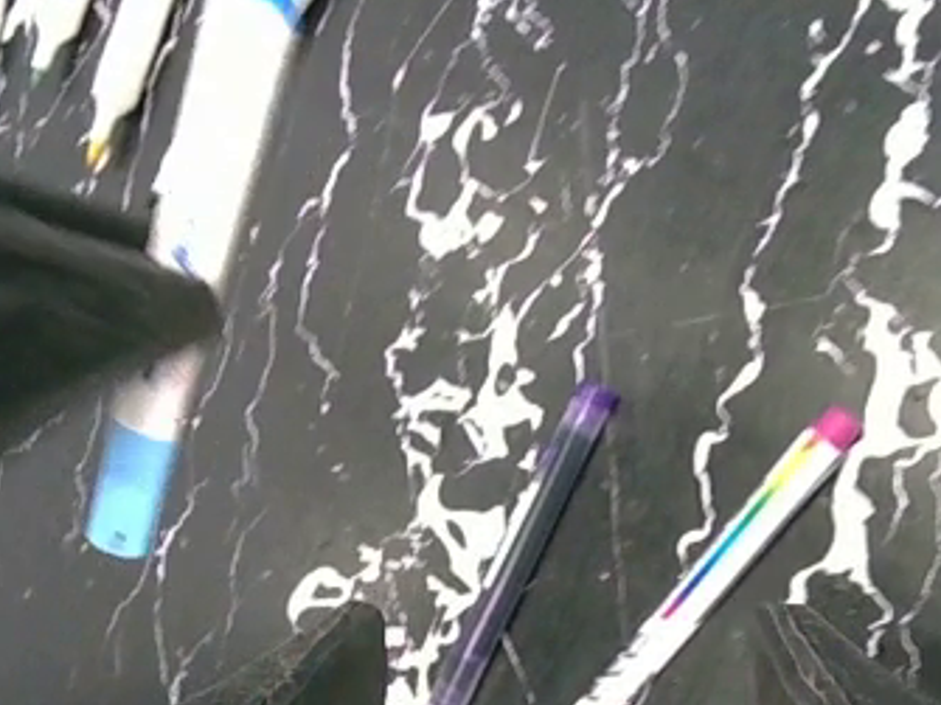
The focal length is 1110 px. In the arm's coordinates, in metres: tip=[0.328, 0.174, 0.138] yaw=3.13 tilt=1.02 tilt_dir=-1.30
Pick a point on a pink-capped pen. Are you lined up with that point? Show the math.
Pink-capped pen: at (664, 627)
Where the gripper would land if it went straight down: (790, 605)
Gap right in the image ≈ -0.028 m
Gap up in the image ≈ -0.004 m
Image right, in the arm's axes = (cos(yaw), sin(yaw)) = (cos(3.13), sin(3.13)) = (-1.000, 0.012)
Image up, in the arm's axes = (-sin(yaw), cos(yaw)) = (-0.012, -1.000)
Move = gap right × image right + gap up × image up = -0.028 × (-1.000, 0.012) + (-0.004) × (-0.012, -1.000) = (0.028, 0.004) m
Target = tip + move = (0.328, 0.174) + (0.028, 0.004) = (0.356, 0.178) m
Distance to move = √(0.028² + 0.004²) = 0.028 m
Lined up (within 0.02 m)? 0.028 ≥ 0.02, so no
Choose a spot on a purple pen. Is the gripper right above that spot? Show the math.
Purple pen: at (487, 627)
Where the gripper would land if it went straight down: (790, 605)
Gap right in the image ≈ -0.078 m
Gap up in the image ≈ -0.005 m
Image right, in the arm's axes = (cos(yaw), sin(yaw)) = (cos(3.13), sin(3.13)) = (-1.000, 0.012)
Image up, in the arm's axes = (-sin(yaw), cos(yaw)) = (-0.012, -1.000)
Move = gap right × image right + gap up × image up = -0.078 × (-1.000, 0.012) + (-0.005) × (-0.012, -1.000) = (0.078, 0.004) m
Target = tip + move = (0.328, 0.174) + (0.078, 0.004) = (0.406, 0.178) m
Distance to move = √(0.078² + 0.004²) = 0.078 m
Lined up (within 0.02 m)? 0.078 ≥ 0.02, so no
